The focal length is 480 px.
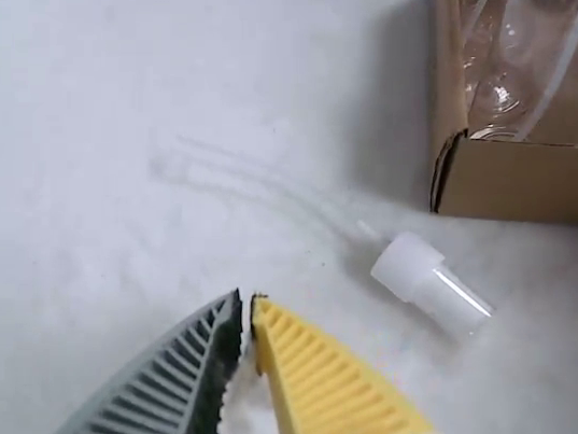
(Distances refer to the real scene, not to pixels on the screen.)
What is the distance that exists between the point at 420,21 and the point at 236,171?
130 millimetres

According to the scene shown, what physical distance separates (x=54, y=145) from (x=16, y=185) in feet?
0.086

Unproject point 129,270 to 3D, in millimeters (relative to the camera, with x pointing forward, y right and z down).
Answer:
(200, -66, 22)

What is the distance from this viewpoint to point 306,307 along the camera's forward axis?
0.610 ft

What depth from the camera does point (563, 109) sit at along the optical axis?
0.718 feet

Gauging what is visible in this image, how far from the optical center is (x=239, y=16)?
0.273 metres

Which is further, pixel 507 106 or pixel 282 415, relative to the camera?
pixel 507 106

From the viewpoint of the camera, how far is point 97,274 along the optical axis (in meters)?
0.200

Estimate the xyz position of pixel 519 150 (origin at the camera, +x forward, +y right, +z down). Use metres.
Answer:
(0.160, 0.074, -0.022)

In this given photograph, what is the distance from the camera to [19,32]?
285mm

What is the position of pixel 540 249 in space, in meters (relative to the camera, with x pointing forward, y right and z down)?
(0.190, 0.096, 0.012)

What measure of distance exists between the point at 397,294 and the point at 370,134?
80 mm

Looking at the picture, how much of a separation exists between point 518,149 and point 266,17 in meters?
0.167

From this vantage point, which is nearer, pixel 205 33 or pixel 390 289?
pixel 390 289

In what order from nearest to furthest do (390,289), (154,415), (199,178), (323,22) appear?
1. (154,415)
2. (390,289)
3. (199,178)
4. (323,22)

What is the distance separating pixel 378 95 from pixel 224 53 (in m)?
0.086

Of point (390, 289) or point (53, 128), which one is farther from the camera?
point (53, 128)

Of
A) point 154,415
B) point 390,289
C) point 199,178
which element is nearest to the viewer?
point 154,415

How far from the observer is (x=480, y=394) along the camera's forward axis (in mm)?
166

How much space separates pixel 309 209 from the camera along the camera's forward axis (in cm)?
20.7

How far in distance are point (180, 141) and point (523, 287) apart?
0.524 ft

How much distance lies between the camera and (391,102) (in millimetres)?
233

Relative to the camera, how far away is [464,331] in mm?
176
